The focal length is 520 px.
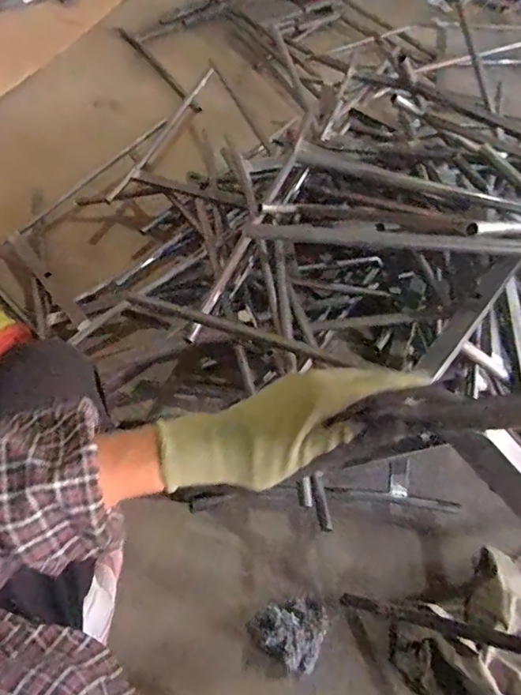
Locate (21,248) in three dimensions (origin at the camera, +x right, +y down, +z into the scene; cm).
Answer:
(-55.5, -23.0, 121.4)

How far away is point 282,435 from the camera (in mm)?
344

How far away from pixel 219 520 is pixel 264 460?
2.058 ft

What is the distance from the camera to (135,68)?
74.67 inches

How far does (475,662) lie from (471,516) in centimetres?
34.2

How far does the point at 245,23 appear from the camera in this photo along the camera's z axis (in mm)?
1922

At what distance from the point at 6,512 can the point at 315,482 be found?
1.924ft

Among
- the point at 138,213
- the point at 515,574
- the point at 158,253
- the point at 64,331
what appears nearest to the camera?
the point at 515,574

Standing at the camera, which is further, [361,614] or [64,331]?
[64,331]

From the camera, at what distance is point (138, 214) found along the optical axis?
4.526 feet

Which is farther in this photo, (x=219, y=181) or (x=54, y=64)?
(x=54, y=64)

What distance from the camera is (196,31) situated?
1864mm

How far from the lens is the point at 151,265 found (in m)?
1.234

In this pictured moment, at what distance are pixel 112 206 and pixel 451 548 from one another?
1121 millimetres

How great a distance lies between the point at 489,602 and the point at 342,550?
9.43 inches

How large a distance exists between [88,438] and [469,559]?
0.789 metres

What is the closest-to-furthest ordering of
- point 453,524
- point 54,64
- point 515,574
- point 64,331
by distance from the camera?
point 515,574 → point 453,524 → point 64,331 → point 54,64

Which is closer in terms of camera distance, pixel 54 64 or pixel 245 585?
pixel 245 585

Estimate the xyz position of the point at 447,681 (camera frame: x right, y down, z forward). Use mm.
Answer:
(269, 479, 748)

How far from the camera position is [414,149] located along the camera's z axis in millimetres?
1159

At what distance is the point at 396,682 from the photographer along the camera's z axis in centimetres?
78.0

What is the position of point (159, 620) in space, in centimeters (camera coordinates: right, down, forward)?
(-16.2, 43.9, 84.0)

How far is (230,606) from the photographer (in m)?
0.856
